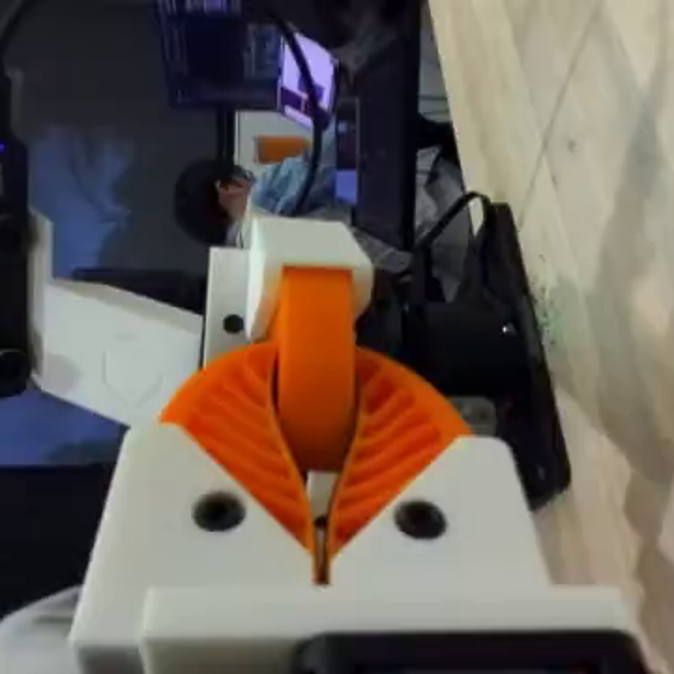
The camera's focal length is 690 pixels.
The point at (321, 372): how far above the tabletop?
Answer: ~16.5 centimetres
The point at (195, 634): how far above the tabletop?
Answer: ~18.5 centimetres
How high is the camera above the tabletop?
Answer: ~18.0 centimetres
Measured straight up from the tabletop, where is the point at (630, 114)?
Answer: ~0.0 centimetres
